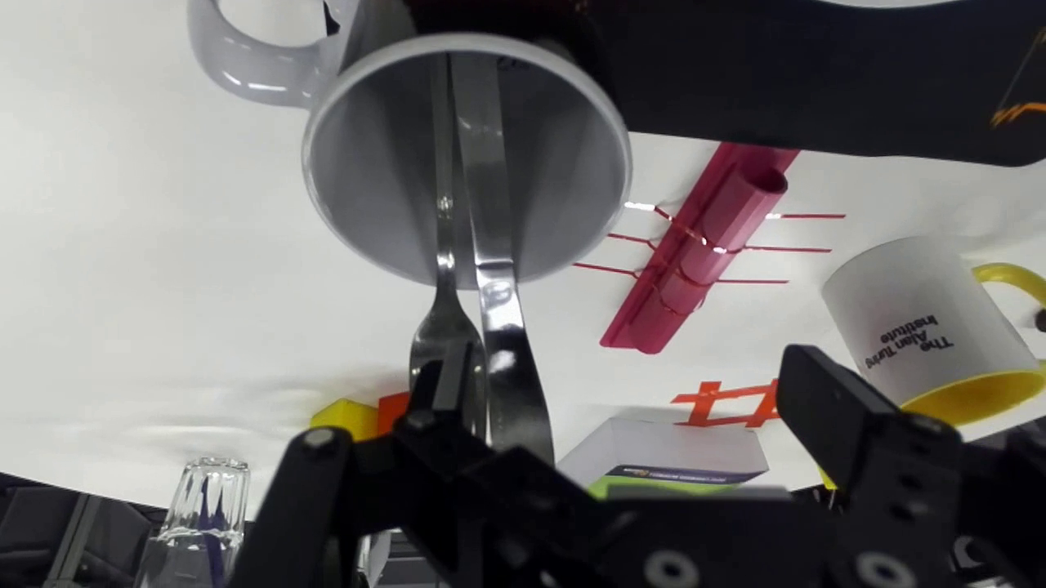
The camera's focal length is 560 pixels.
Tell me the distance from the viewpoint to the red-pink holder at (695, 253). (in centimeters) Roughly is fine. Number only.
31

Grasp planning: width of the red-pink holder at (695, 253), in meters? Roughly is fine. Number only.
0.04

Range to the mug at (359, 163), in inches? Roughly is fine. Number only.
7

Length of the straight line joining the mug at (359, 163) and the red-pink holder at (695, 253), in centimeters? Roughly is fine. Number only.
21

